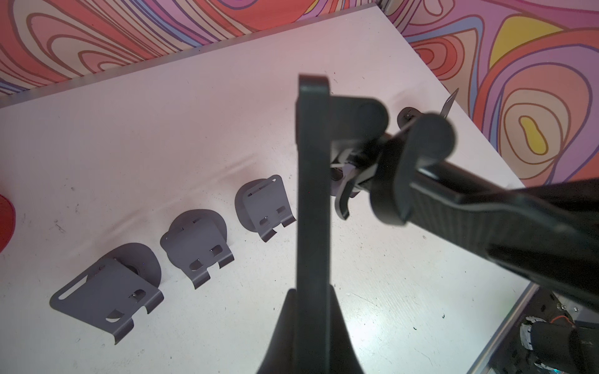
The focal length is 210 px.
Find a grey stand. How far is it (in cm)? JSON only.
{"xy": [194, 240], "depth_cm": 25.7}
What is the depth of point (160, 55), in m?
0.424
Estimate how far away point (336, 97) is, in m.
0.070
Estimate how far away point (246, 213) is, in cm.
34.2
